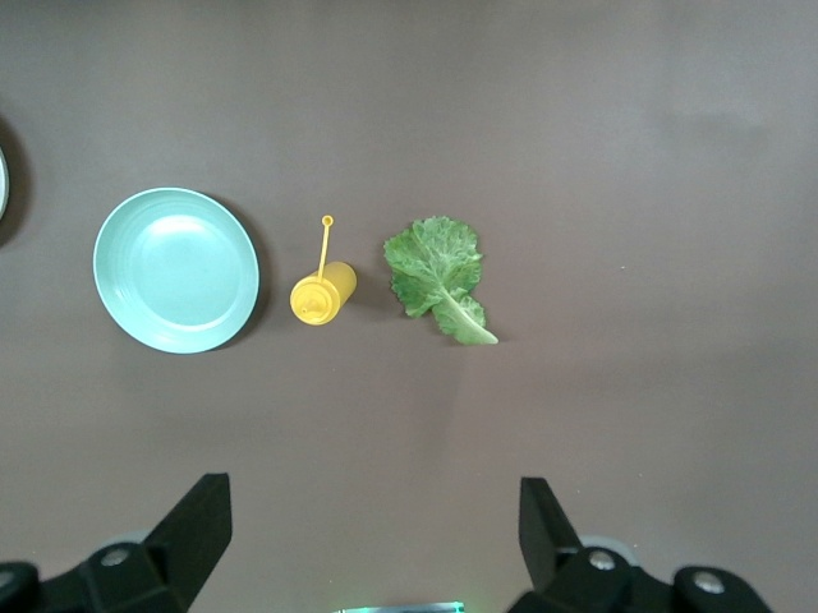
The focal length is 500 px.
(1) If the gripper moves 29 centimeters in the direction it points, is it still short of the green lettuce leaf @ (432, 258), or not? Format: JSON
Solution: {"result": true}
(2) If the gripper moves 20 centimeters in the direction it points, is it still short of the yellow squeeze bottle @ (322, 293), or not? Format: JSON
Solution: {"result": true}
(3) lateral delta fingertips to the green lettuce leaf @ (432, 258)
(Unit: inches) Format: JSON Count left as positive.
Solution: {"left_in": -1.5}
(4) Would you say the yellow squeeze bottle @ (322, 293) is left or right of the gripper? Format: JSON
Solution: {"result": "left"}
